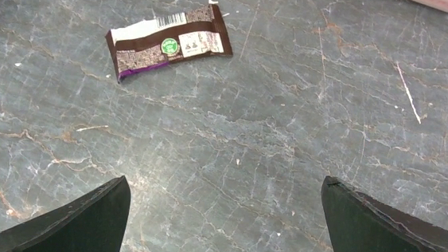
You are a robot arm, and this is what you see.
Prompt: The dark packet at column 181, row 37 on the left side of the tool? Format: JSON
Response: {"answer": true}

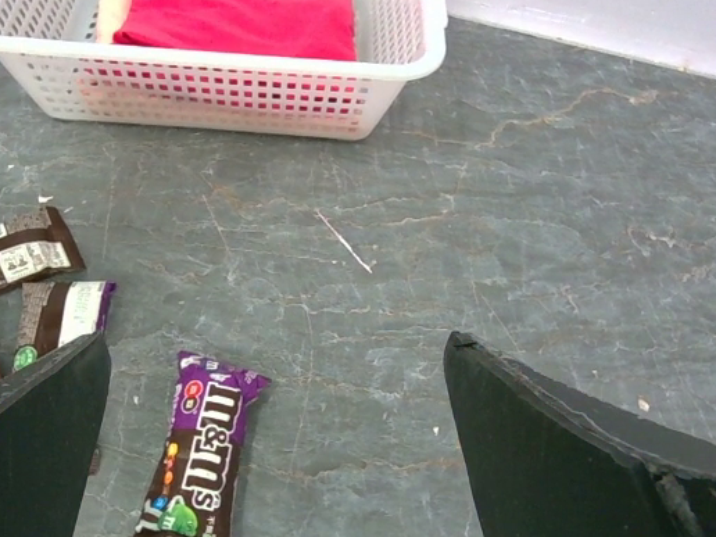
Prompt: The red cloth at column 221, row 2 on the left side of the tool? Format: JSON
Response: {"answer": true}

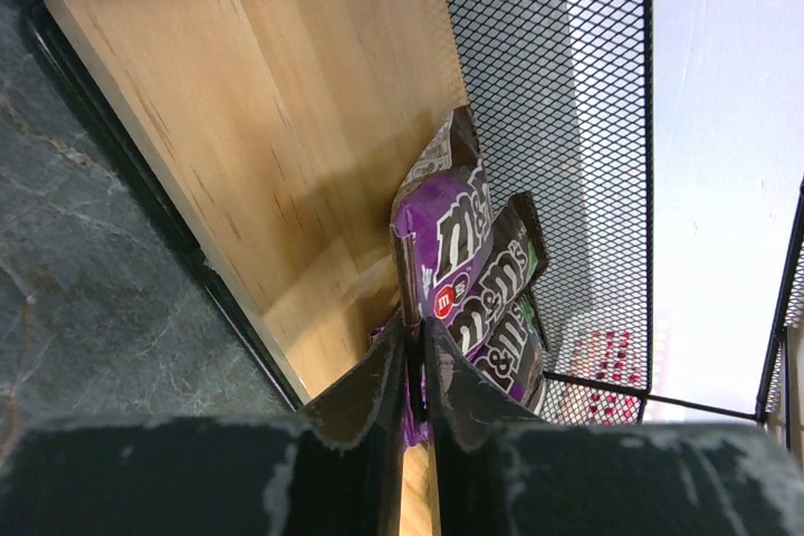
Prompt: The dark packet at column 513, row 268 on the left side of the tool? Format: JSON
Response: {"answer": false}

